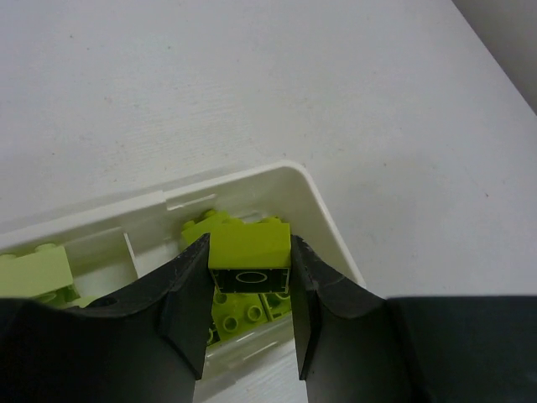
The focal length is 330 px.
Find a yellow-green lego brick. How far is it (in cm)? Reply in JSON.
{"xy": [193, 230], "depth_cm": 19.6}
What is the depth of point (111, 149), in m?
0.23
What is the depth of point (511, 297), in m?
0.03
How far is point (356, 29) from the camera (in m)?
0.38
